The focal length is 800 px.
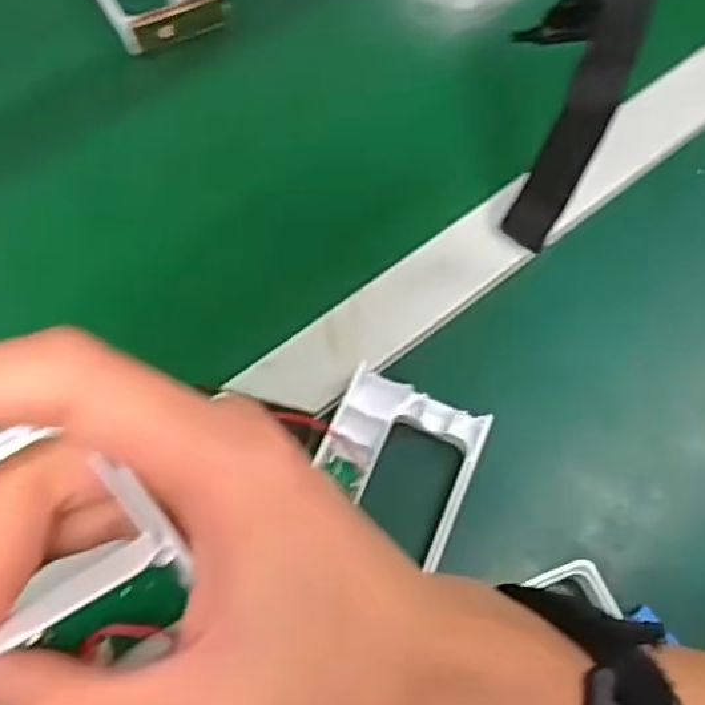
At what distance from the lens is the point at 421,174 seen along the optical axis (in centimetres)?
49.2

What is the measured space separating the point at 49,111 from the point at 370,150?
198 millimetres

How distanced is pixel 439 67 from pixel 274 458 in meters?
0.389

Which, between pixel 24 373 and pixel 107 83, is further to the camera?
pixel 107 83

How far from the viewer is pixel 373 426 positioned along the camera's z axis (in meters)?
0.371

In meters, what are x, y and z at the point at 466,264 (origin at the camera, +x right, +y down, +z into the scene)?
(0.061, -0.047, 0.433)

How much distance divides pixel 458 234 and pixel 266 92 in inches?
6.08

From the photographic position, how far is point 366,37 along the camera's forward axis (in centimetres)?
49.5

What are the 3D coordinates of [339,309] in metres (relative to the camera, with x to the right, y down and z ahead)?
(-0.007, -0.022, 0.411)

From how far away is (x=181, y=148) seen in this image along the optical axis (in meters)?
0.494

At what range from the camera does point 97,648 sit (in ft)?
0.563

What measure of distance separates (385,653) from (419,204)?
0.364m

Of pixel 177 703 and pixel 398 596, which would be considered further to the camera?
pixel 398 596

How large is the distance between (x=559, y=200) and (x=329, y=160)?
6.43 inches

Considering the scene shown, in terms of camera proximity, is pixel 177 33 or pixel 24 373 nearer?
pixel 24 373

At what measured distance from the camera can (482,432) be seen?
375 mm

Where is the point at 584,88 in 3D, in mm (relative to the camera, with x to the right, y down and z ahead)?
(97, -111, 344)

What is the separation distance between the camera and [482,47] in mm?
487

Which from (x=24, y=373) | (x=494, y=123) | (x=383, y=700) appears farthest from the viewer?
(x=494, y=123)

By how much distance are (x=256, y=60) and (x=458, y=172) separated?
14.2 cm

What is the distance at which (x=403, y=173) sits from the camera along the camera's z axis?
0.494m

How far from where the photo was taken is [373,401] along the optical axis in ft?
1.237

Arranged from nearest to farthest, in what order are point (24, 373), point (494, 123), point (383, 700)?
point (24, 373), point (383, 700), point (494, 123)
